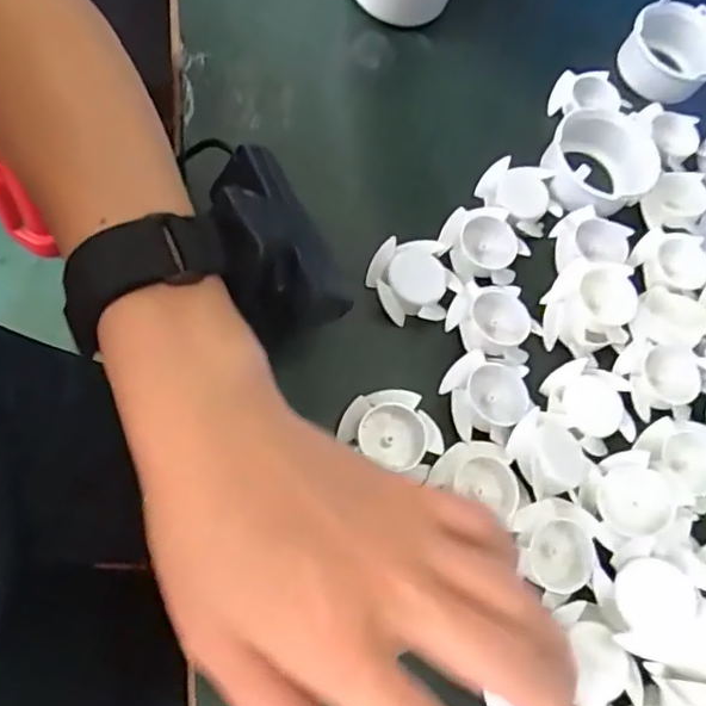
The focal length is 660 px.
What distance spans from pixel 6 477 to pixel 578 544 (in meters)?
0.335

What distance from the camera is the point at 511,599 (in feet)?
0.687

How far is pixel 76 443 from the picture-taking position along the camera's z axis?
436mm

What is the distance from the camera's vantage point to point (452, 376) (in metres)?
0.293

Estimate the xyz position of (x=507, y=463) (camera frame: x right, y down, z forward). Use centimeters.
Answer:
(6.3, 4.5, 28.1)

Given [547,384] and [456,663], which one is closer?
[456,663]

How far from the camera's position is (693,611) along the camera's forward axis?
0.832 ft

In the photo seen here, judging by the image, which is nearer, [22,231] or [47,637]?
[47,637]

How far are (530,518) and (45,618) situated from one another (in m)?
0.302

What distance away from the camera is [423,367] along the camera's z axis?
30.1 centimetres

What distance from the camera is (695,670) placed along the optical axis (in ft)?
0.830

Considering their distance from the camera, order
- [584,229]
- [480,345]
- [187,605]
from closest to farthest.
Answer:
[187,605] → [480,345] → [584,229]

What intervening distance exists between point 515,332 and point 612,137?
130 mm

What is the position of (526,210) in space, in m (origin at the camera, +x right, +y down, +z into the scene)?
(0.085, -0.070, 0.327)

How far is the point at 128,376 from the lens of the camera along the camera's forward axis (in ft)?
0.665

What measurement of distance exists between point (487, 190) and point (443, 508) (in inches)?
6.81

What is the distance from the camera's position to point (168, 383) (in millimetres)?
197

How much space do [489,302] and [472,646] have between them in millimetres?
156

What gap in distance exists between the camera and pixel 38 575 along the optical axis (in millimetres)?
406

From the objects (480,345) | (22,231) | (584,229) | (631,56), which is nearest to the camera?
(480,345)

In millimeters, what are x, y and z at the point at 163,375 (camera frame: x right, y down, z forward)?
(-57, 6, 198)

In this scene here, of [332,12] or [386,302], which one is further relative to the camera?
[332,12]

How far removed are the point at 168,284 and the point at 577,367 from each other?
187 mm
